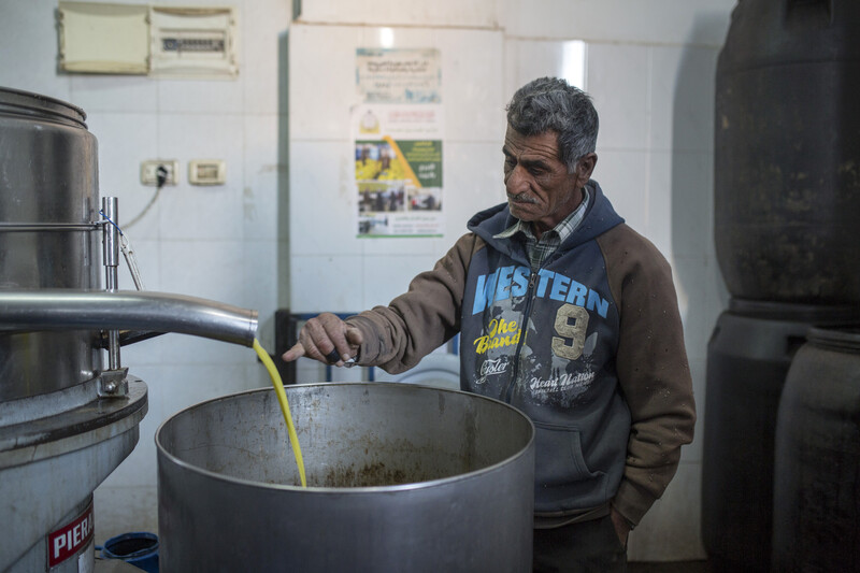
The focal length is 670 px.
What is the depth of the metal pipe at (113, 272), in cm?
104.5
